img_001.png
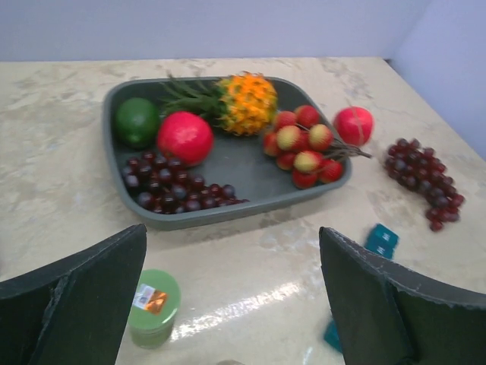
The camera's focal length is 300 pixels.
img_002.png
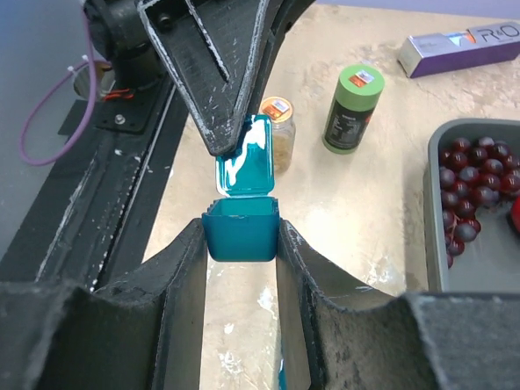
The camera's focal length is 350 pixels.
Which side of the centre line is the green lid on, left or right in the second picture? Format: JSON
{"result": "right"}
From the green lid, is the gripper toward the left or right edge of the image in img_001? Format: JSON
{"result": "right"}
